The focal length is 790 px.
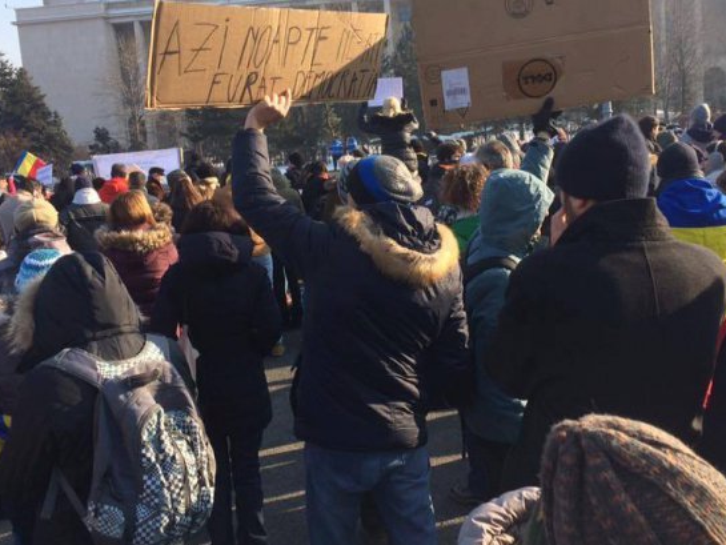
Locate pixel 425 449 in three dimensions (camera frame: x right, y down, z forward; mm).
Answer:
(243, 687, 3074)

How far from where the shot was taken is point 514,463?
2.46m

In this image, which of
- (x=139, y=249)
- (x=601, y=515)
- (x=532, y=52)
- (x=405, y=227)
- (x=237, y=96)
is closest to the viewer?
(x=601, y=515)

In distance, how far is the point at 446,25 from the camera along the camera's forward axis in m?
3.98

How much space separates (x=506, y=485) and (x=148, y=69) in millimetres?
2052

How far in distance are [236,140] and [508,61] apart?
1655 mm

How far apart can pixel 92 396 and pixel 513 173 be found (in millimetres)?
1862

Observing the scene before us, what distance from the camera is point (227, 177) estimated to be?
861 centimetres

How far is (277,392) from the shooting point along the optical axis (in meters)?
6.90

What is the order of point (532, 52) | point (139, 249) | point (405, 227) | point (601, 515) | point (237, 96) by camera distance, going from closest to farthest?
point (601, 515) < point (405, 227) < point (237, 96) < point (532, 52) < point (139, 249)

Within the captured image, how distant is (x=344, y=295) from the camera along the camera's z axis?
2745 millimetres

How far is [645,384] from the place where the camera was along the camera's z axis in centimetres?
224

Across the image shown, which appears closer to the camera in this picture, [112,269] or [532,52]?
[112,269]

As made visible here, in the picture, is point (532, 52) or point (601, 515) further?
point (532, 52)

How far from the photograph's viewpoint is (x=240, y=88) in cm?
334

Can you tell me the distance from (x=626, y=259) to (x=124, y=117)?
184ft

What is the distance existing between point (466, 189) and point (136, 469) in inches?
104

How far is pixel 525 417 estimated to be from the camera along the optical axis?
2434mm

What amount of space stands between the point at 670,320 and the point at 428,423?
3855mm

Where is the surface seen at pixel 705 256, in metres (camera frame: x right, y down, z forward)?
(1.01, -0.05, 2.34)

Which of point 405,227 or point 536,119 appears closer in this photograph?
point 405,227

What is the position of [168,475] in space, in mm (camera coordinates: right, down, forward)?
(-671, 698, 2742)

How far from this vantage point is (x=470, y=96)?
13.1 ft
